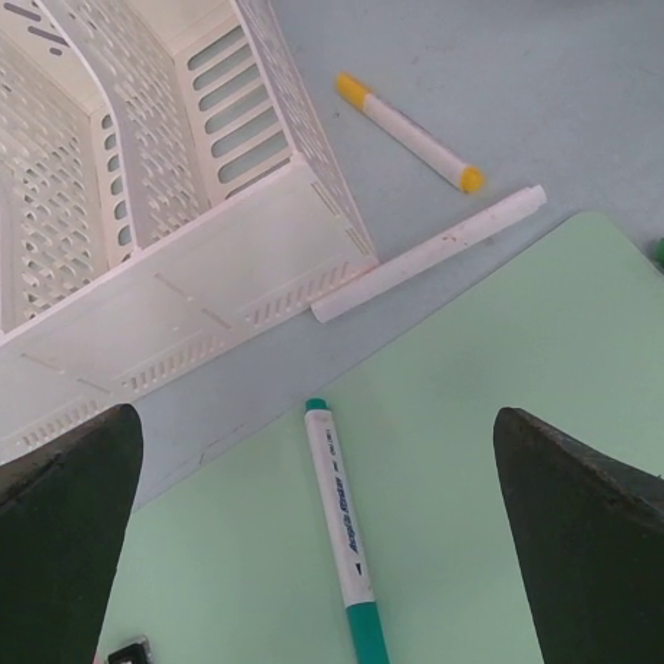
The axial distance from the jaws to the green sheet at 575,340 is 9 cm.
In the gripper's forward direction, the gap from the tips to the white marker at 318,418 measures 8 cm.
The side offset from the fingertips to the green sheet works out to 11 cm right.
